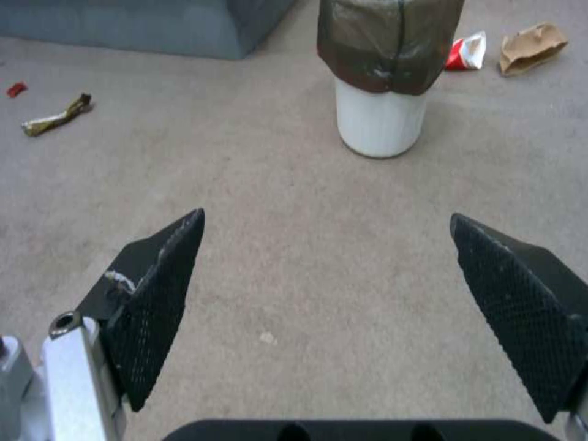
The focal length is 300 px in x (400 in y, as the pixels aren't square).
How far do you reckon the point at (493, 35) is from the point at (519, 106)? Use cm. Digits only.
37
What is the distance between the camera and the point at (361, 111)? Use cm. Digits only.
63
Depth-wise, how much farther is the point at (188, 42) than the point at (348, 153)? Use cm. Digits only.
40
nearer the camera? the point at (519, 106) or the point at (493, 35)
point at (519, 106)
Is the camera closer to the point at (352, 152) than to the point at (206, 384)? Return a boolean.
False
